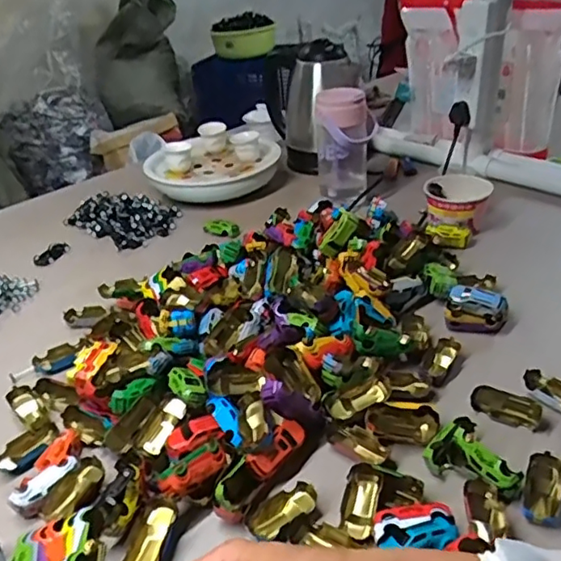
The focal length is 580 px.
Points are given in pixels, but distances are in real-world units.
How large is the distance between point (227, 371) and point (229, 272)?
0.688ft

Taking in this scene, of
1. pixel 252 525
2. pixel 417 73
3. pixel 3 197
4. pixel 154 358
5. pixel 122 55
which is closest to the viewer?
pixel 252 525

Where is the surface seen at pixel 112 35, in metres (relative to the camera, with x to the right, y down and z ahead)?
(-0.692, -1.008, 2.458)

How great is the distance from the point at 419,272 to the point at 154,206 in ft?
1.577

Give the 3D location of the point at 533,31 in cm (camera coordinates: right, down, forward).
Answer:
(35.5, -34.8, 82.5)

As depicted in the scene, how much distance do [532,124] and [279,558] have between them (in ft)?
3.002

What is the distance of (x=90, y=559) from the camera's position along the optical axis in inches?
18.20

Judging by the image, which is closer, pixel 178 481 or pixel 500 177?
pixel 178 481

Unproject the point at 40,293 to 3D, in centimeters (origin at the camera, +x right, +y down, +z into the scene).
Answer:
(-34.7, 2.0, 84.3)

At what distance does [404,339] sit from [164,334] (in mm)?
266

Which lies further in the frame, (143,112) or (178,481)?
(143,112)

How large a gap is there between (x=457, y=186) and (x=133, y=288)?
19.27 inches

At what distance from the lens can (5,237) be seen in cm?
99.0

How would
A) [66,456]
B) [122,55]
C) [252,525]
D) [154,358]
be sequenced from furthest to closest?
[122,55] > [154,358] > [66,456] > [252,525]

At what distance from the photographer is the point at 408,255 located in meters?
0.773

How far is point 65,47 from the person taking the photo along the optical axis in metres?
2.384

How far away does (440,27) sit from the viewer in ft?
3.249

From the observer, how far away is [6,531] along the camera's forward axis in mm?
493

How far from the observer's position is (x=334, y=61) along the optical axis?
1.033 m

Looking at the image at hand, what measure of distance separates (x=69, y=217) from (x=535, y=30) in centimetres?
79.4

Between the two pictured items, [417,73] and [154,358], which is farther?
[417,73]

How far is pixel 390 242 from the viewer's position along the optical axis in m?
0.782

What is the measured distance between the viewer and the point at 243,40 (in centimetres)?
224.0
